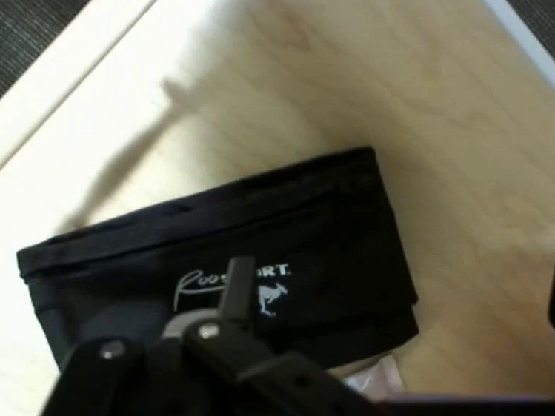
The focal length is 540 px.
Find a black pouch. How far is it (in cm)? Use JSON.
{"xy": [127, 272], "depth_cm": 24.2}
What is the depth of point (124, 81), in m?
0.244
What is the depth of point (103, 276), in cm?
24.1
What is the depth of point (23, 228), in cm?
25.2
